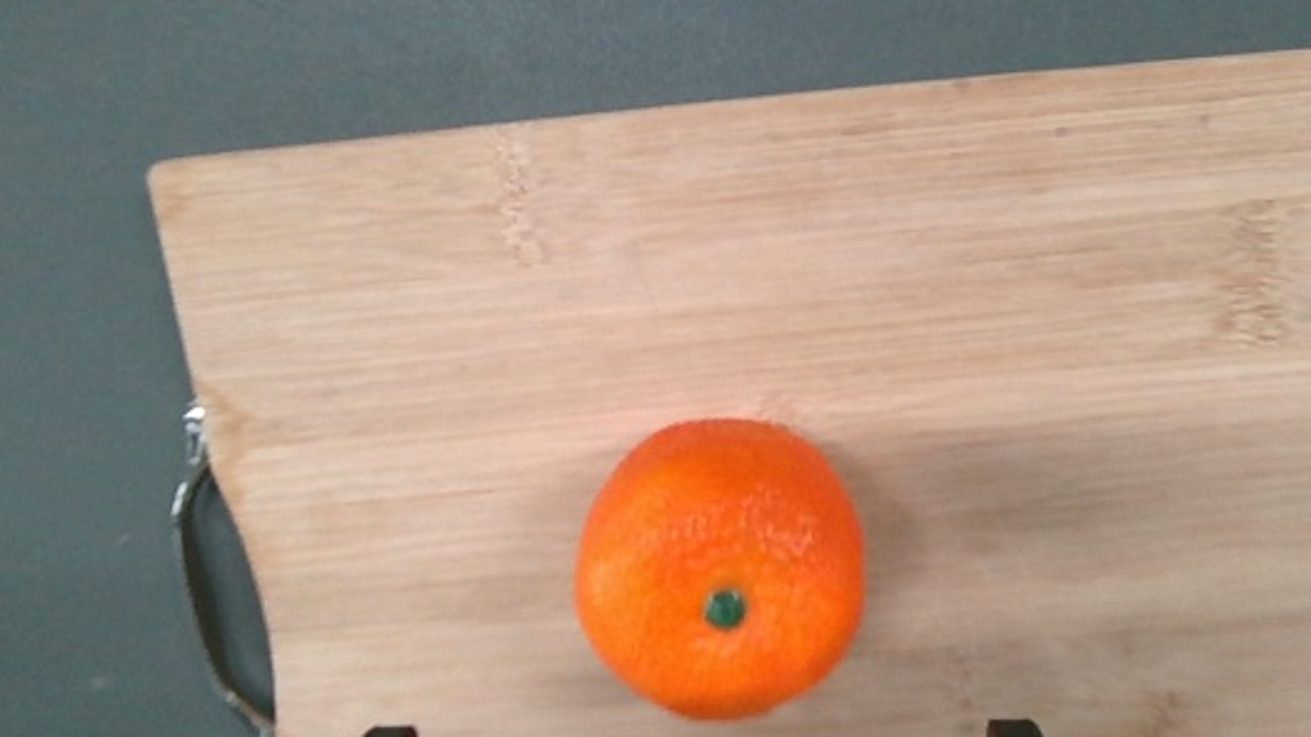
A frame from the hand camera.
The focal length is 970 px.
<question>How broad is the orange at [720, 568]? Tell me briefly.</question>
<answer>The width across the orange at [720, 568] works out to 6.5 cm.</answer>
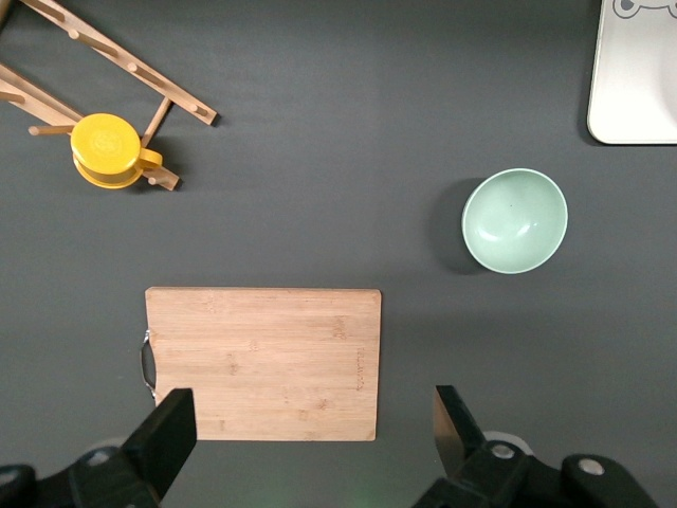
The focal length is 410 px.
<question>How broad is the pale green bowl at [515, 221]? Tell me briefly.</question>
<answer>The width across the pale green bowl at [515, 221] works out to 13.2 cm.</answer>
